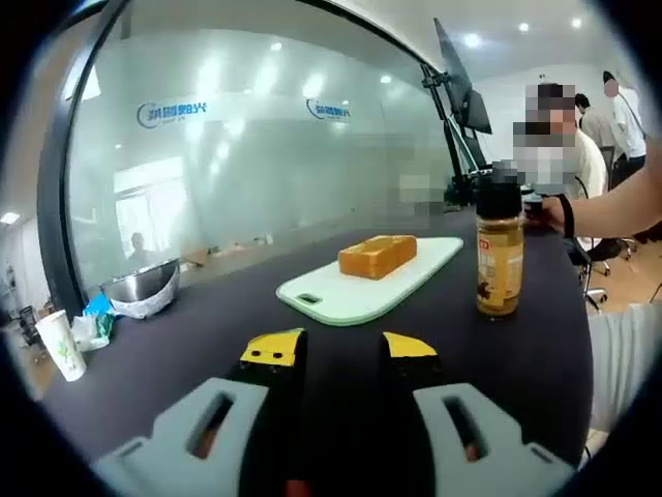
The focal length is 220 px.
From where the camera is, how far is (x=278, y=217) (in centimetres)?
71.8

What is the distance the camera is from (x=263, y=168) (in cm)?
67.6

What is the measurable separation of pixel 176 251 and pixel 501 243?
682 millimetres

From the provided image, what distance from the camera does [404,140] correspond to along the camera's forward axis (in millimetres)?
1264

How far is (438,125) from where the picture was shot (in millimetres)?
1709

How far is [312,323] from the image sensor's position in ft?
0.684

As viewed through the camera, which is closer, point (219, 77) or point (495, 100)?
point (219, 77)

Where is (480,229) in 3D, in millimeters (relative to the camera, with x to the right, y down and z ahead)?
(103, -8, 134)

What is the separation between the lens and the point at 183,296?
39.5 centimetres

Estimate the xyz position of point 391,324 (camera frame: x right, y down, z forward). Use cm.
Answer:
(4.7, 7.3, 17.7)

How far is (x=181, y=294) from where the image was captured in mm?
420

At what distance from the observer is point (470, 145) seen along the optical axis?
4.034 feet

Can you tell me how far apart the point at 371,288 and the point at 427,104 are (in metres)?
2.054

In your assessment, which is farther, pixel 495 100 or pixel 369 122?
pixel 495 100

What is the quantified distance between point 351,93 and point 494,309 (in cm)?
116.6

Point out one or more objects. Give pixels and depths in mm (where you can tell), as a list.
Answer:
- paper cup (62, 344)
- frosted glass wall (260, 155)
- dark worktop (538, 362)
- pepper shaker (501, 247): 121 mm
- metal bowl (143, 288)
- pale green cutting board (367, 282): 279 mm

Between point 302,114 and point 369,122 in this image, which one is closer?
point 302,114

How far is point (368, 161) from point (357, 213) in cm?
28.8
